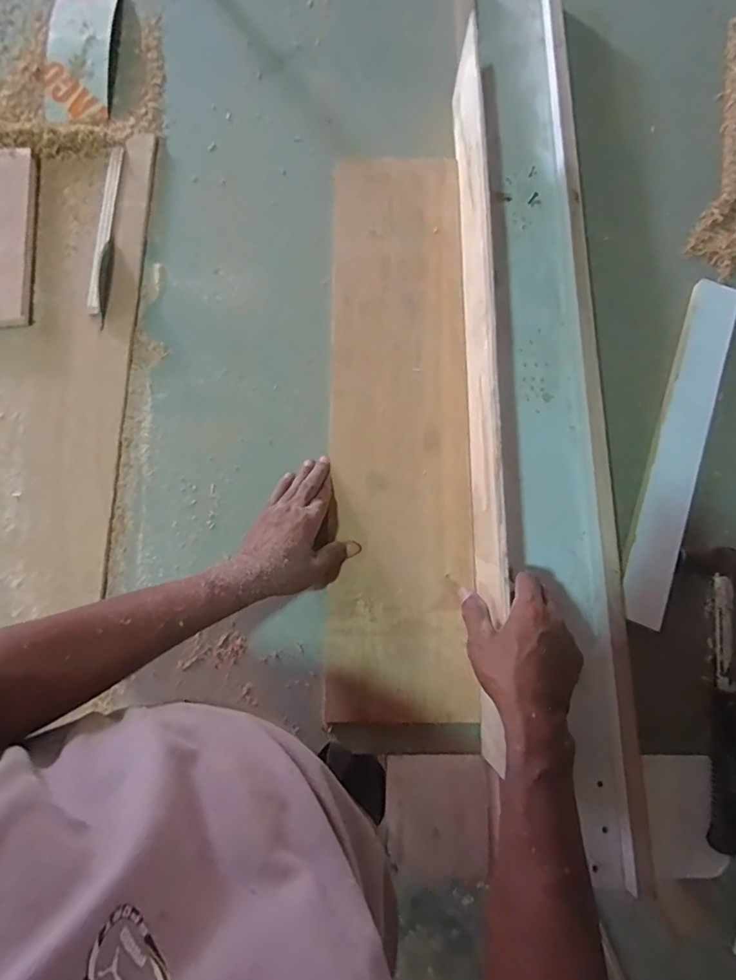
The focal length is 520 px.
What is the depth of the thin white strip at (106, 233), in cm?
66.9
